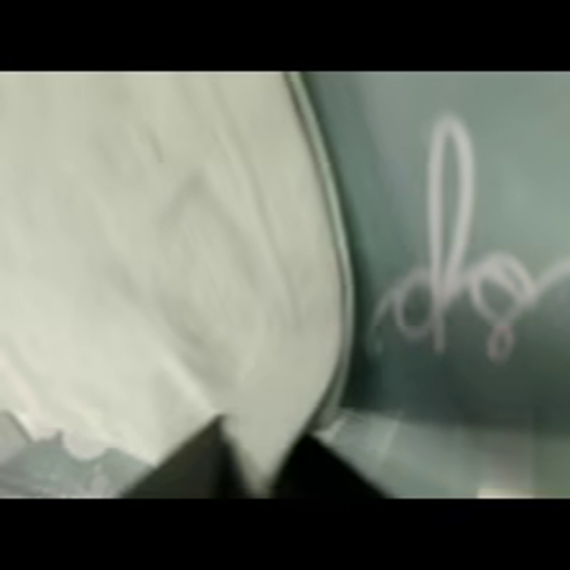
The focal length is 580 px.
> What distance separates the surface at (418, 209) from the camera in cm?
Around 11.4 centimeters.
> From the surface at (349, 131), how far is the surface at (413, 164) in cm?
roughly 1.4 centimeters
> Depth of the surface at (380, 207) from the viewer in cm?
11.9 centimeters from the camera.
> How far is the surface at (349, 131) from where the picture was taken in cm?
11.2 centimeters, roughly.
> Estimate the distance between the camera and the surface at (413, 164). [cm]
That's 10.9 centimeters.
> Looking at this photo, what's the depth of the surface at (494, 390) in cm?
About 13.2 centimeters.
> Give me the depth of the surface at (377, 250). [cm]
12.6 centimeters.
